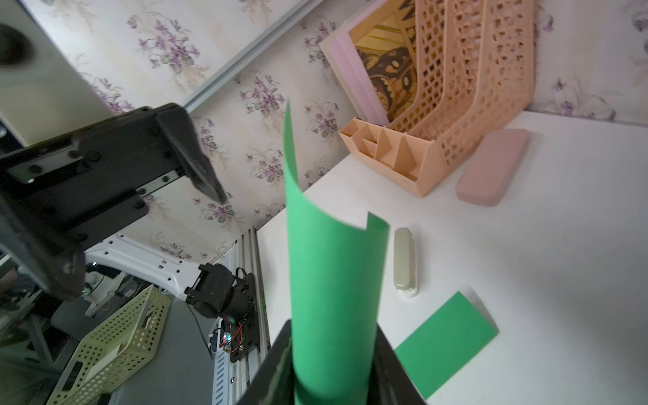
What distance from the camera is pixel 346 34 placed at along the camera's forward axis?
19.91 inches

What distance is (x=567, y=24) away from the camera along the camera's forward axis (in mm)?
383

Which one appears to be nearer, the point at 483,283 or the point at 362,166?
the point at 483,283

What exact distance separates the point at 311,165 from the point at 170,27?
0.490m

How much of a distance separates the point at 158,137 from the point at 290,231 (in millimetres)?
178

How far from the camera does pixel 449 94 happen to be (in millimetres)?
508

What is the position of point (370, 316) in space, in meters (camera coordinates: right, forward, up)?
(0.012, 0.061, -0.029)

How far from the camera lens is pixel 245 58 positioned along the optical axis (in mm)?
585

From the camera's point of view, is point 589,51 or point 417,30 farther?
point 417,30

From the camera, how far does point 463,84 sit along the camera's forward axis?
51.3 cm

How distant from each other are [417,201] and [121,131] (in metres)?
0.470

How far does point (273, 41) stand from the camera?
1.927 ft

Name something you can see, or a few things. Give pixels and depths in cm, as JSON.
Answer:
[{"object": "pink case", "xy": [491, 168], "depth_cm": 40.5}, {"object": "folded strip", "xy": [446, 336], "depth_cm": 30.0}, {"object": "peach file organiser", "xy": [456, 88], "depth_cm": 50.9}]

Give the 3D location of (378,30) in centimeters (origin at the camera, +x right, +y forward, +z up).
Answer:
(11.9, 51.9, 36.3)

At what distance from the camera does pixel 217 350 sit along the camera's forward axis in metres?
0.513

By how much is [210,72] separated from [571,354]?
81.3 cm

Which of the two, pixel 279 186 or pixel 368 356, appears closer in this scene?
pixel 368 356

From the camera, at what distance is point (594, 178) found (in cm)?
33.4
